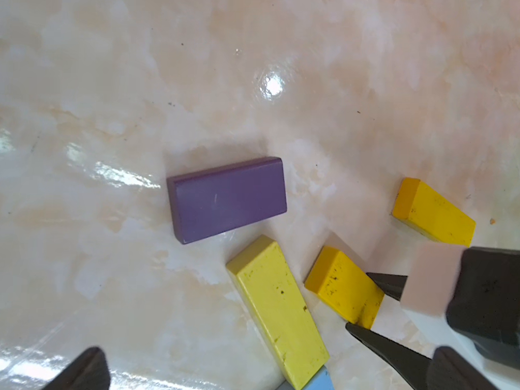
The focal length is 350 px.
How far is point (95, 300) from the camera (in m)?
0.16
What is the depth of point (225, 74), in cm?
18.2
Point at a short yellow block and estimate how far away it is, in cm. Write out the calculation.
Position in the image: (338, 281)
Edge pixels: (331, 307), (361, 270)
Size in the image = √((361 - 331)² + (307 - 270)²) = 48 px
True size ≈ 3.0 cm
Depth = focal length · true size / size in the image = 350 · 3.0 / 48 = 21.9 cm
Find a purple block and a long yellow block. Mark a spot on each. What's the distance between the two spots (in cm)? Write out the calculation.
Purple block: pixel (227, 197), depth ≈ 17.3 cm
Long yellow block: pixel (258, 268), depth ≈ 18.8 cm
Offset across the image ≈ 4.0 cm
Depth offset = 18.8 - 17.3 = 1.5 cm
Distance = √(offset across the image² + depth offset²) = √(4.0² + 1.5²) = 4.3 cm
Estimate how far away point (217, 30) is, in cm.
17.8
